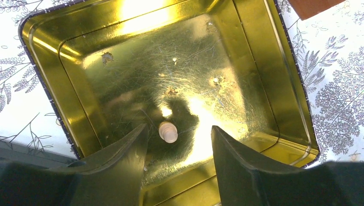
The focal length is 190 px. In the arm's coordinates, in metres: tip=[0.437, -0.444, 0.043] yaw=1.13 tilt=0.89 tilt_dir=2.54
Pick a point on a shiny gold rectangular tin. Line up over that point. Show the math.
Shiny gold rectangular tin: at (129, 73)
Where the gripper would land: (175, 125)
Error right in the picture ≈ -0.042 m
Error up in the picture ≈ 0.047 m
Picture right, in the arm's axes = (cos(yaw), sin(yaw)) = (cos(1.13), sin(1.13)) = (0.427, 0.904)
Picture up, in the arm's axes = (-sin(yaw), cos(yaw)) = (-0.904, 0.427)
Move = error right × picture right + error up × picture up = -0.042 × (0.427, 0.904) + 0.047 × (-0.904, 0.427) = (-0.060, -0.018) m
New position = tip + move = (0.437, -0.444) + (-0.060, -0.018) = (0.377, -0.462) m
Distance to move = √((-0.060)² + (-0.018)²) = 0.063 m
Already lined up (within 0.02 m)? 0.063 ≥ 0.02, so no
